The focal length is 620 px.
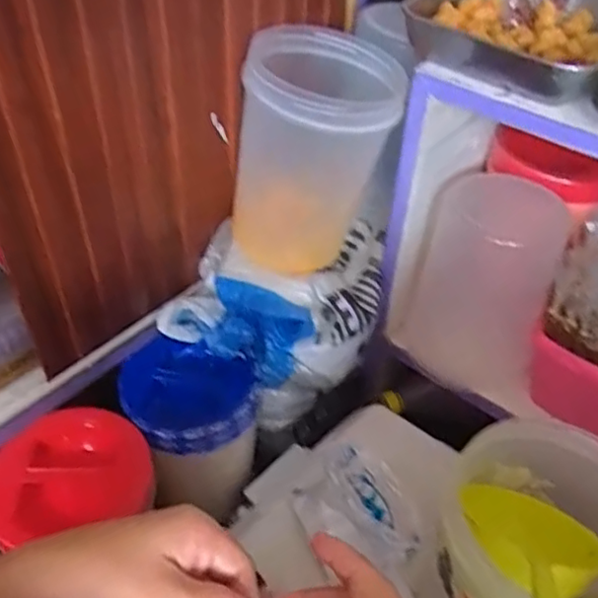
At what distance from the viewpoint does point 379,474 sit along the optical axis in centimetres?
64.7

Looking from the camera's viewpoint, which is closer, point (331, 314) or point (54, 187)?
point (54, 187)

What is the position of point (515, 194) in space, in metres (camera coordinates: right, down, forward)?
(0.251, -0.121, 0.722)

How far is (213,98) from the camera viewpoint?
69.1 cm

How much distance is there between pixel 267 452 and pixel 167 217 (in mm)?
372

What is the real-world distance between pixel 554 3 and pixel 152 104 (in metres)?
0.441

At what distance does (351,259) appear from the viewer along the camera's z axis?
2.607 ft

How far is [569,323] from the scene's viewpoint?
654 mm

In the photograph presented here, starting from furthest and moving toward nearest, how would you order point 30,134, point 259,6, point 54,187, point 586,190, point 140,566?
1. point 586,190
2. point 259,6
3. point 54,187
4. point 30,134
5. point 140,566

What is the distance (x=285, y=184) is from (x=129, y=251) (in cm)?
19.8

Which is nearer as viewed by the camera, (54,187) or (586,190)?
(54,187)

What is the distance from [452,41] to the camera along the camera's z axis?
59.8cm

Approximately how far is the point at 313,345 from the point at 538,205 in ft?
1.008

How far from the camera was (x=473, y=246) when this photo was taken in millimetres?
771

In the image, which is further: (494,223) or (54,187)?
(494,223)

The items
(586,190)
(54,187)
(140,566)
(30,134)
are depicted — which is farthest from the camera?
(586,190)

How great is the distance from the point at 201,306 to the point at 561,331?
414 mm

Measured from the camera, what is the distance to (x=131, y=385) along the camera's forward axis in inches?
28.07

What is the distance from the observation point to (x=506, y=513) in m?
0.540

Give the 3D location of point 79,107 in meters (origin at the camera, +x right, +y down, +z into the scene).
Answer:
(-0.198, -0.173, 0.561)

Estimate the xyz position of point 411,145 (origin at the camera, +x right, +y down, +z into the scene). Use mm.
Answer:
(117, -159, 645)

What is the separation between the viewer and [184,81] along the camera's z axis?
2.148 ft

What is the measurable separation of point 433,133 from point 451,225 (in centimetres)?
11.5
